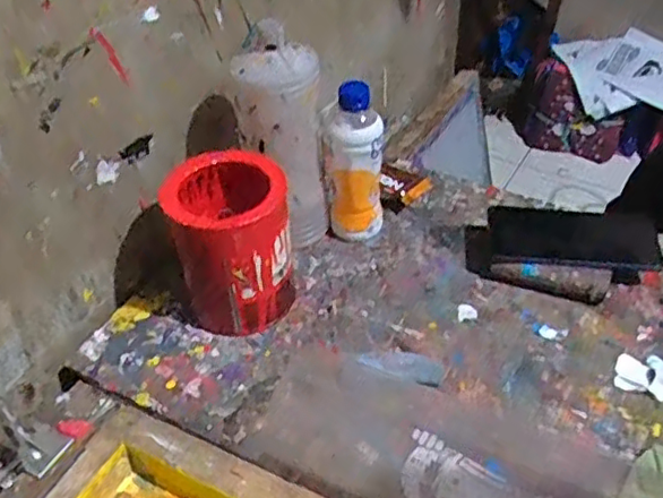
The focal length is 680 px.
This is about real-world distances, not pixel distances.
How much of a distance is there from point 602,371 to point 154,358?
0.41 meters

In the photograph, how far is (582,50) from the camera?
1.93m

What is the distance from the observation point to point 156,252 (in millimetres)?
716

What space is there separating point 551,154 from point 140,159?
1.62m

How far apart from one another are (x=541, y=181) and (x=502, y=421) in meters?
1.59

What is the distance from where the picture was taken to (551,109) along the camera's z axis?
198.1 centimetres

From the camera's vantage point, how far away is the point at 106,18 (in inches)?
22.18

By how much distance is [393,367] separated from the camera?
23.97 inches

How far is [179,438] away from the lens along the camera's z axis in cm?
53.3

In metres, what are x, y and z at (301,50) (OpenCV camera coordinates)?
(-0.028, -0.184, 0.631)

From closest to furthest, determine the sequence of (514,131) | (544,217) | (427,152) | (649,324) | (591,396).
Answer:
(591,396) < (649,324) < (544,217) < (427,152) < (514,131)

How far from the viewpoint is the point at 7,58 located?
49.7cm

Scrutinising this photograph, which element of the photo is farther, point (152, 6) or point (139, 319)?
point (139, 319)

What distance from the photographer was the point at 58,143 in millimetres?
562

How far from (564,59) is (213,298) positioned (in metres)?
1.65

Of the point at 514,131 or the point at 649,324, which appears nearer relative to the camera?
the point at 649,324

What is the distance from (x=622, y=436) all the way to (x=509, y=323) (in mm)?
143

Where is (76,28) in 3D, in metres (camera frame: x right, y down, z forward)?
(-0.202, -0.174, 0.539)

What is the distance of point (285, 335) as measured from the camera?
650 mm

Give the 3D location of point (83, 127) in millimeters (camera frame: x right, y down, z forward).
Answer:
(-211, -103, 579)

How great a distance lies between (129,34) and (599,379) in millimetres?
509

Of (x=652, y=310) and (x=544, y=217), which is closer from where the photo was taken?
(x=652, y=310)

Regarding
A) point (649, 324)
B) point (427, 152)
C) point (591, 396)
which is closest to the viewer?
point (591, 396)
